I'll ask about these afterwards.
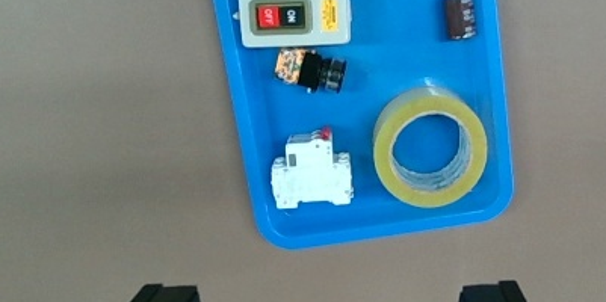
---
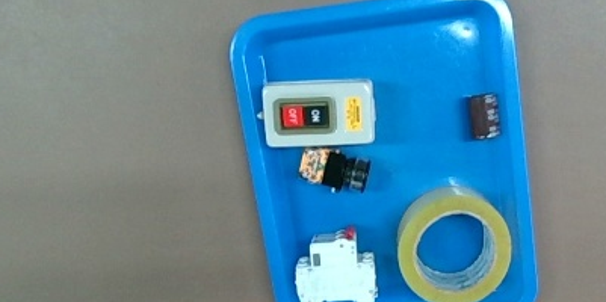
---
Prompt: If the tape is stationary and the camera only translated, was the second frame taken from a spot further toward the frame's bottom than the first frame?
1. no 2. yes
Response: 1. no

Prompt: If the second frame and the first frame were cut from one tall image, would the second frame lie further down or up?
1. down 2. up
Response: 2. up

